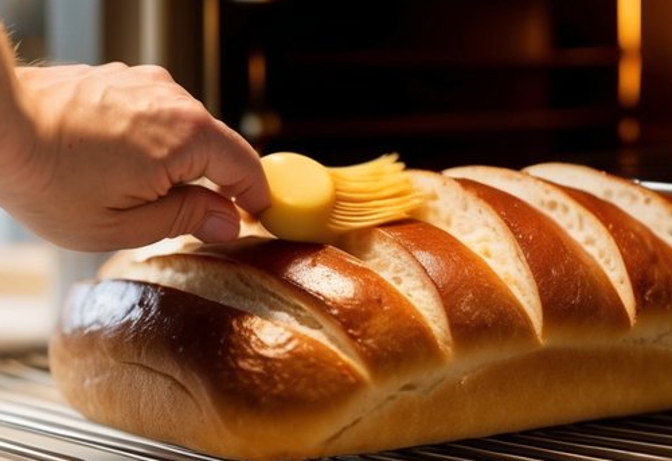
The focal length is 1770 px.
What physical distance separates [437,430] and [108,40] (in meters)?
0.46

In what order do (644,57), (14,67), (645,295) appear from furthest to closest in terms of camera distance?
(644,57)
(645,295)
(14,67)

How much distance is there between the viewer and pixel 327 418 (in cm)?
92

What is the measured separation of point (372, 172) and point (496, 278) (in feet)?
0.32

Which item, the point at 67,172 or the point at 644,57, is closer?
the point at 67,172

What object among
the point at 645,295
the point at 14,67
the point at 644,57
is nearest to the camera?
the point at 14,67

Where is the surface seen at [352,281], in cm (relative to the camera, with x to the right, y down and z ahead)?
(1, 3, 96)

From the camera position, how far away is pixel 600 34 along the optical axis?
148 cm

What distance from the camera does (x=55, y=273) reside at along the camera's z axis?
1342mm

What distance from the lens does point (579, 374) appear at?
3.40 ft

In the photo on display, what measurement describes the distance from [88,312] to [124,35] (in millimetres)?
338

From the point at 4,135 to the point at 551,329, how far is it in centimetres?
33

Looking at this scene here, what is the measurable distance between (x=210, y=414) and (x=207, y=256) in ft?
0.37

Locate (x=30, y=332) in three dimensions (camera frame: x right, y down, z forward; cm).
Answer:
(-25, 8, 145)

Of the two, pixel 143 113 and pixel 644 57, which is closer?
pixel 143 113

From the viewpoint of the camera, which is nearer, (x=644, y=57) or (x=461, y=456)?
(x=461, y=456)

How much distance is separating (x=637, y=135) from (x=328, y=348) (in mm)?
642

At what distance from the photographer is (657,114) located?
4.71 feet

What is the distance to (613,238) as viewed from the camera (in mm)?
1069

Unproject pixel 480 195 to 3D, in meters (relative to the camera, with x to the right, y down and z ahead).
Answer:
(0.09, -0.02, 1.07)

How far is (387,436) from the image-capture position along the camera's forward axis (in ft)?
3.15

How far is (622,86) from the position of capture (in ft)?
4.99

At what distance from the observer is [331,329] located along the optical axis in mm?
944
